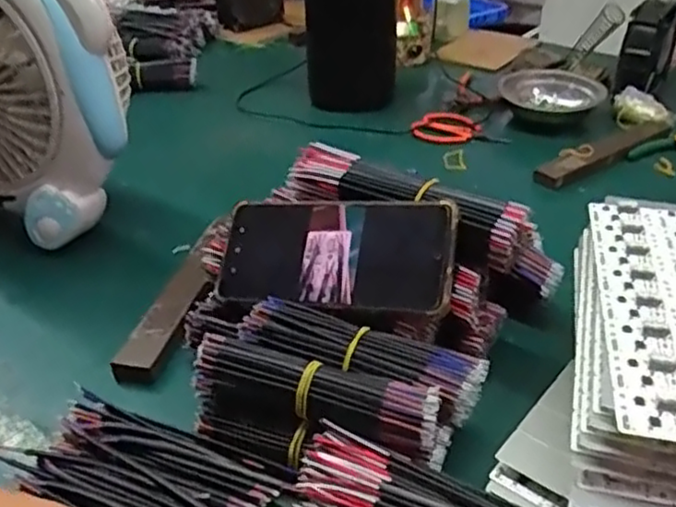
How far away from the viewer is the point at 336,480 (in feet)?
1.187

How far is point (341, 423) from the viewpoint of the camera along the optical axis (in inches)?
15.01

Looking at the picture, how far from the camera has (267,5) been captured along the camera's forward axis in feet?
3.820

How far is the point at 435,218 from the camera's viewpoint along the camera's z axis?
1.424 feet

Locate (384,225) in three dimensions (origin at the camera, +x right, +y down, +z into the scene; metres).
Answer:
(0.030, -0.018, 0.447)

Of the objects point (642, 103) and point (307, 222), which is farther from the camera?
point (642, 103)

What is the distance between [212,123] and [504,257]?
534 mm

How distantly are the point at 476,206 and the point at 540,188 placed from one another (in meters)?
0.280

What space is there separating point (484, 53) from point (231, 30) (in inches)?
17.00

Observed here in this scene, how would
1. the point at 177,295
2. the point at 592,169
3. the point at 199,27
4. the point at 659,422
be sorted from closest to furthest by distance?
the point at 659,422 < the point at 177,295 < the point at 592,169 < the point at 199,27

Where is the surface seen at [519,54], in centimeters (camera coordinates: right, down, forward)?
(26.2, -28.7, 98.0)

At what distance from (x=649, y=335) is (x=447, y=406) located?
11.7 centimetres

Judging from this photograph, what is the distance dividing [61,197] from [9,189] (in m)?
0.061

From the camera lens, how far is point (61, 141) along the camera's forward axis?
22.27 inches

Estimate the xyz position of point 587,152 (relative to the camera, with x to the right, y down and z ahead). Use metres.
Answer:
(0.266, -0.108, 0.725)

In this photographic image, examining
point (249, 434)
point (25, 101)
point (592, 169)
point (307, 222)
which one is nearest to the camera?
point (249, 434)

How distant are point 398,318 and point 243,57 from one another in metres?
0.741

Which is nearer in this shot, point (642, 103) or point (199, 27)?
point (642, 103)

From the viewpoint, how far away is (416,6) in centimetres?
100.7

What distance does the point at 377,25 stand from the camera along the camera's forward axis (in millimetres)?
833

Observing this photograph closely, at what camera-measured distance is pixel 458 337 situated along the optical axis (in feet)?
1.531

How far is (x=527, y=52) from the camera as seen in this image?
98.3cm

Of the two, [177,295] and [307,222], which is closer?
[307,222]
